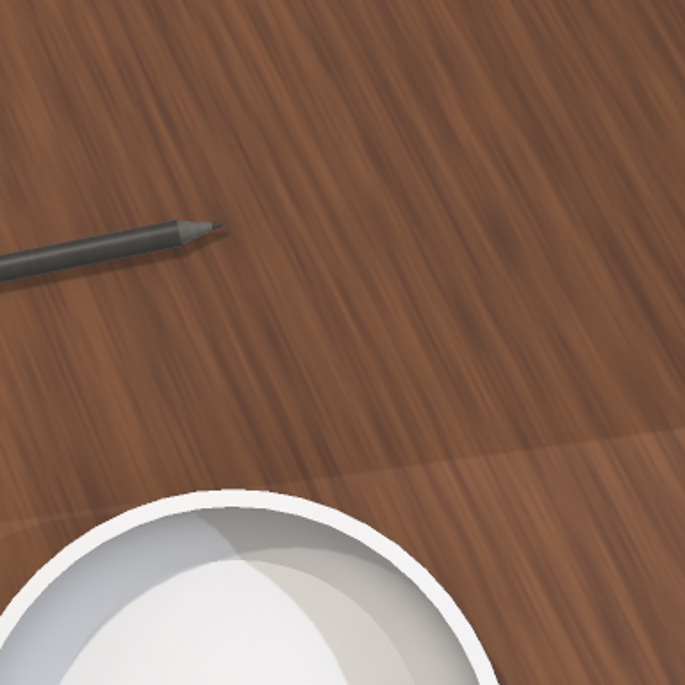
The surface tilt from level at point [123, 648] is 0°.
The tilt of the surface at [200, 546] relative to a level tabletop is 43°.
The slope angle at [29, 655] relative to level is 58°.
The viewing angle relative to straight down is 12°.
